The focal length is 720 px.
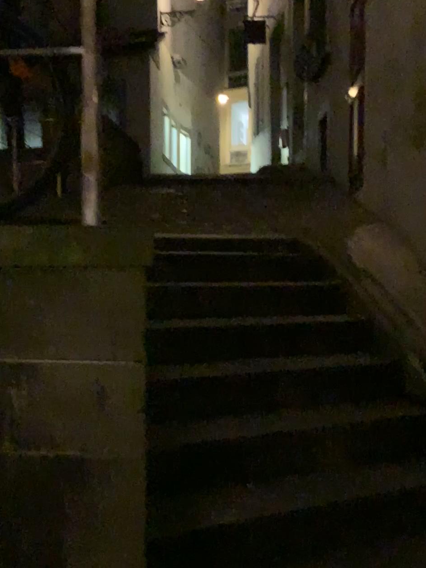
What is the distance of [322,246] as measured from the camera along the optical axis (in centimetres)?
489

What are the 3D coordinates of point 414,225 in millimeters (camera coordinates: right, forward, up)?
(1131, 4144, 326)

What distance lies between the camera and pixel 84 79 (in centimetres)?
188

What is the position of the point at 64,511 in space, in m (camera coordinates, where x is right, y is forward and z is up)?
(-0.37, 1.77, -0.57)

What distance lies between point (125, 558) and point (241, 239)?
3213mm

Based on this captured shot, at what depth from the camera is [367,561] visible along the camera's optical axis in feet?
8.19

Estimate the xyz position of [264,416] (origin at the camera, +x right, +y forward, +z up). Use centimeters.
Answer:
(22, 312, -57)

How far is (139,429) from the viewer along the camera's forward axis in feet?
5.80

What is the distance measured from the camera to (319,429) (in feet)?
10.3

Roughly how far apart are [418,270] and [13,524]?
9.55 ft

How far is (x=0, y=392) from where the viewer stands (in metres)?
1.78

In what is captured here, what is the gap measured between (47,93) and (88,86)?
9.1 inches

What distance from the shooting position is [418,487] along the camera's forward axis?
291 centimetres

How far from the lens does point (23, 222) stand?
177 centimetres

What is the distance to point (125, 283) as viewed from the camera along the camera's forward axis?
1.75 metres
